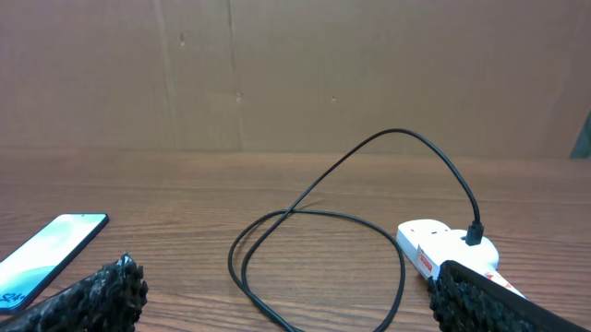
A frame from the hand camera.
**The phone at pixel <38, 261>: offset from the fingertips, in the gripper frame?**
30 centimeters left, 18 centimeters down and 19 centimeters forward

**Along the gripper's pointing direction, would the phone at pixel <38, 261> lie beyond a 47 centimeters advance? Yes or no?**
no

